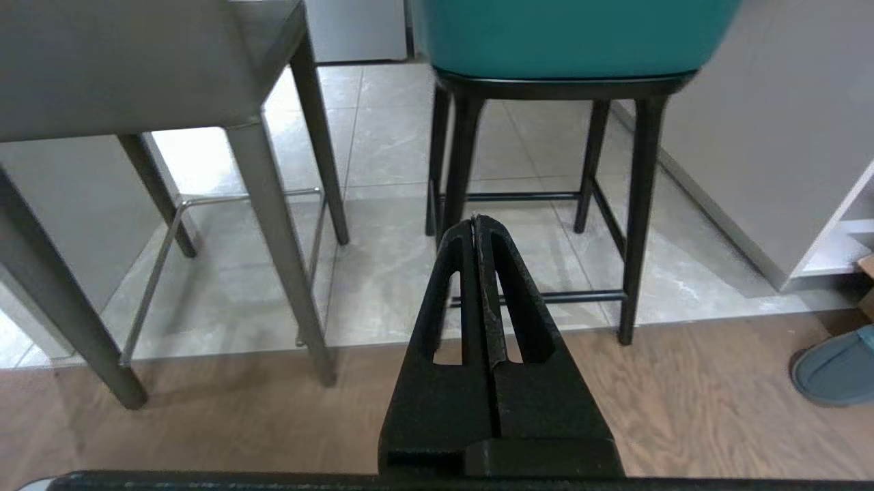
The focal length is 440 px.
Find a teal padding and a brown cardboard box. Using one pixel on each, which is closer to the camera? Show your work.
Teal padding: at (487, 38), depth ≈ 49.5 cm
Brown cardboard box: at (866, 263), depth ≈ 85.2 cm
Compare the depths: 49.5 < 85.2
Answer: teal padding
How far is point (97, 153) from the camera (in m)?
0.991
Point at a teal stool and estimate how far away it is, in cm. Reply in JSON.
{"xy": [599, 52], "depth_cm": 50.5}
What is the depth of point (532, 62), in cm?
51.4
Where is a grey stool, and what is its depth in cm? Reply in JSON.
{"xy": [125, 69], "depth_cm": 43.2}
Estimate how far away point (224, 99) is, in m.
0.466
